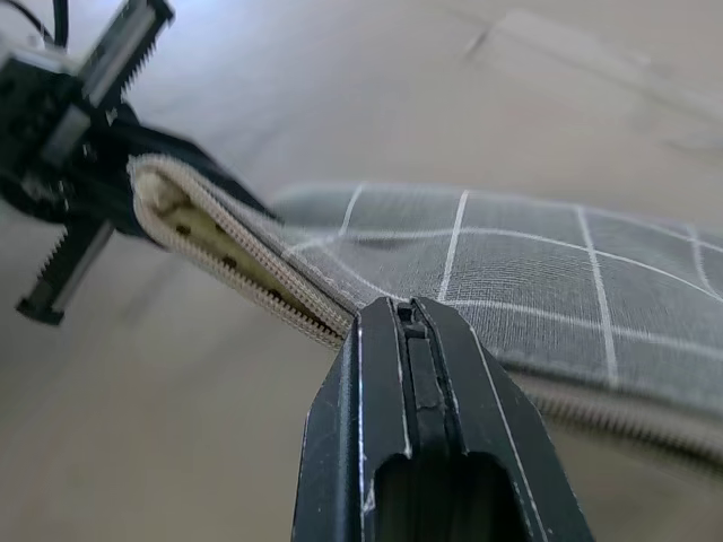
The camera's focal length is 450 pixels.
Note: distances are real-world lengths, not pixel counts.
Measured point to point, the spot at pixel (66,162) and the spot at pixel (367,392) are 6 inches apart.
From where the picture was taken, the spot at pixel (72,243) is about 7 inches away.
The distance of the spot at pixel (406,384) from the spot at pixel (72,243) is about 6 inches.
